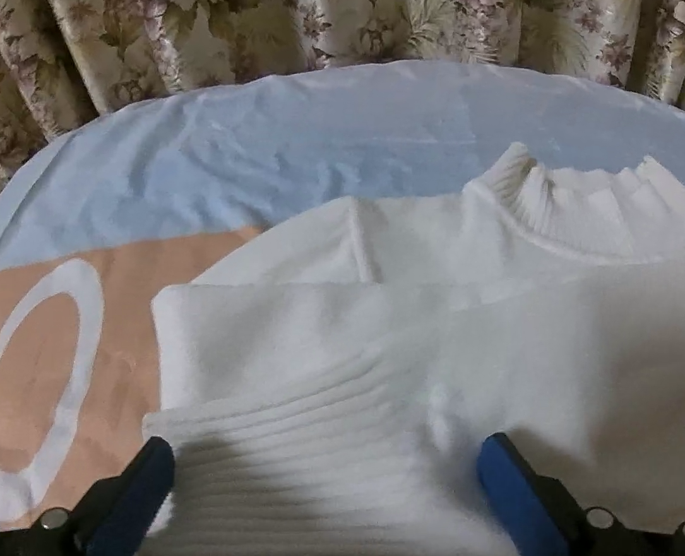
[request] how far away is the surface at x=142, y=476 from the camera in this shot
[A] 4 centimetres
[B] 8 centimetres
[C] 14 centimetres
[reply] [B]
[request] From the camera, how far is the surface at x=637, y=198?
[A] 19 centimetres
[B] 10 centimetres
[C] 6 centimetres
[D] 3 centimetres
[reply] [A]
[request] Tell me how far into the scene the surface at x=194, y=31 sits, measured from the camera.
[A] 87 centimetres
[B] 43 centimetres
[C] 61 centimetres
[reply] [B]
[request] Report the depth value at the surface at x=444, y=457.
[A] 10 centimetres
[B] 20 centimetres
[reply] [A]
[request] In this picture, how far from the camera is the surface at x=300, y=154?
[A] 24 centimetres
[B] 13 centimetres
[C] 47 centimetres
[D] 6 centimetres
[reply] [A]
